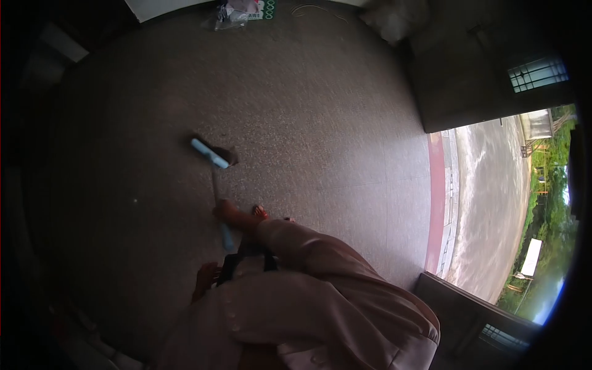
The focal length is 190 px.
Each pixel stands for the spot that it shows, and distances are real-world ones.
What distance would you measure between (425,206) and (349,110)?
1211 millimetres

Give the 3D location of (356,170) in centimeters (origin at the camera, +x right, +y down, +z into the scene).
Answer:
(46.5, -2.7, 137.6)

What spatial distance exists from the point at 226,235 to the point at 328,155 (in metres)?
1.05

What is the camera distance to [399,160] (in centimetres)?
145.9

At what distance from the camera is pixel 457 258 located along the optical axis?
1896mm

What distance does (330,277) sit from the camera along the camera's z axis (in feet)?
0.79

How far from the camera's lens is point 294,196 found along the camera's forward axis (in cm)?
130.3

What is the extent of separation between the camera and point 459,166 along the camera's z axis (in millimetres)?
1776

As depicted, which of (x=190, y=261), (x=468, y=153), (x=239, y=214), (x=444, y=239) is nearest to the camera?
(x=239, y=214)

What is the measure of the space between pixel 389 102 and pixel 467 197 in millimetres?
1997

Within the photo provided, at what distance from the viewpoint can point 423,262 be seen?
1570 millimetres

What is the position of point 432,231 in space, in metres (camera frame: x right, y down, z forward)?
(1.492, 0.622, 1.584)

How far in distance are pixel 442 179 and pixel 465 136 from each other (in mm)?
1074

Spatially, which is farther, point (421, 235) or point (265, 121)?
point (421, 235)

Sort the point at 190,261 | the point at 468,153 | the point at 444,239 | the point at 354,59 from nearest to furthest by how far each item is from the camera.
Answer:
1. the point at 190,261
2. the point at 354,59
3. the point at 444,239
4. the point at 468,153

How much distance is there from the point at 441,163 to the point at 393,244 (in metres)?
1.02

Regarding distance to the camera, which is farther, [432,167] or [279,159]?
[432,167]

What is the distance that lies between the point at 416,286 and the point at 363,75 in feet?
7.71

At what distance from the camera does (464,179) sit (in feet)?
5.92

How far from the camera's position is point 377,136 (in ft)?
4.64

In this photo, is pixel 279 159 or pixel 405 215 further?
pixel 405 215

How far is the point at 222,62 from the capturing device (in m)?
1.25

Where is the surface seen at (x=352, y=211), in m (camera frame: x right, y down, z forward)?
(0.436, 0.285, 1.380)
